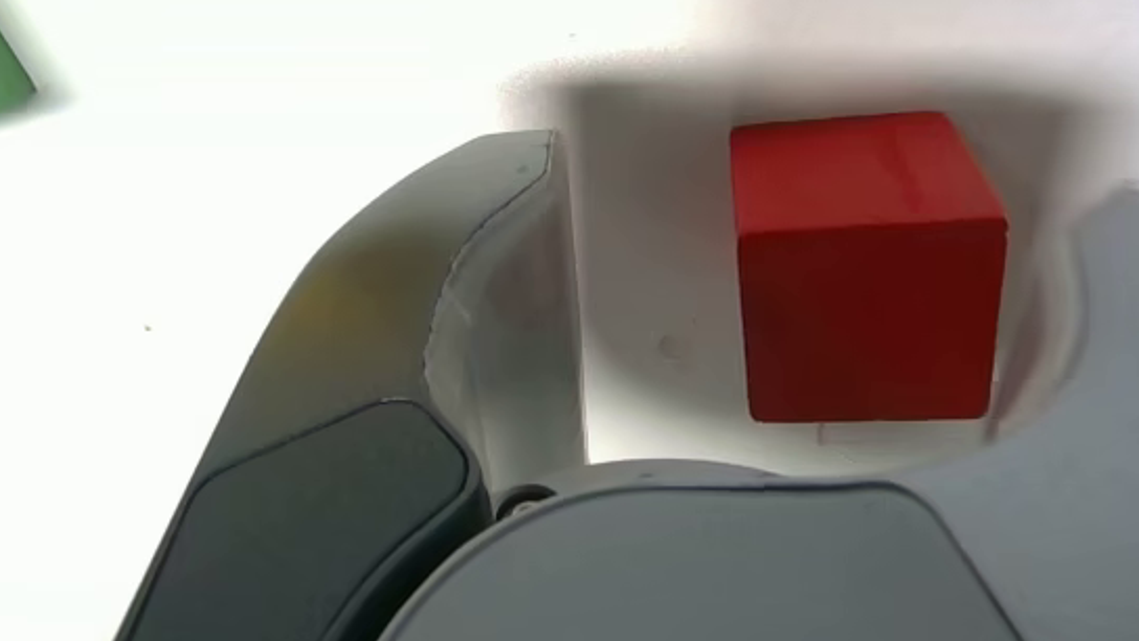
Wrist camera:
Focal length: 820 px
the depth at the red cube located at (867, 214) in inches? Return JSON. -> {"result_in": 4.6}
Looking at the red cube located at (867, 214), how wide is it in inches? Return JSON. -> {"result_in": 1.5}
